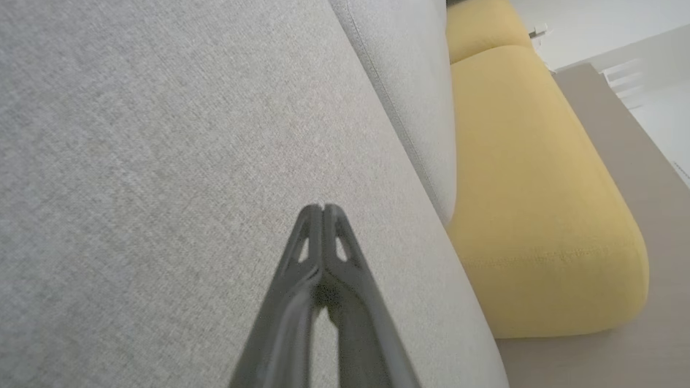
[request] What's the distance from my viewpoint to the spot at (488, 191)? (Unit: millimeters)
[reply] 904 mm.
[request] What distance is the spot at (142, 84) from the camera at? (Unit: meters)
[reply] 0.139 m.
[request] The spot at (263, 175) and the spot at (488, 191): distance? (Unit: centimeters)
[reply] 81.6 cm.
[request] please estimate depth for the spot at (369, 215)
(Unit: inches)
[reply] 11.2 in.
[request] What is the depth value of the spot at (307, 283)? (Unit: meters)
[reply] 0.074 m.
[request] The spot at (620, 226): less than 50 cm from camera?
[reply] No.
